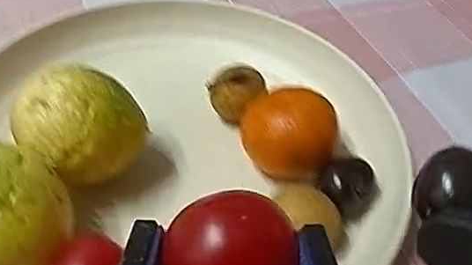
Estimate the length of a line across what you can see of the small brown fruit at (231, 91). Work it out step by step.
Real size ~ 3.1 cm
Opposite edges: (215, 112), (252, 67)
Apparent size = sqrt((252 - 215)**2 + (112 - 67)**2) = 58 px
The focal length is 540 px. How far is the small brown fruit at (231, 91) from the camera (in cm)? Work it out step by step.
Distance from the camera = focal length * real size / apparent size = 540 * 3.1 / 58 = 28.9 cm
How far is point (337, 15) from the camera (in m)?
0.399
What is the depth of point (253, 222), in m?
0.122
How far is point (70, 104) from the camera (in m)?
0.226
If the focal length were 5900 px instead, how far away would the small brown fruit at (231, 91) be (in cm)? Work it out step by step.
Distance from the camera = focal length * real size / apparent size = 5900 * 3.1 / 58 = 315.3 cm
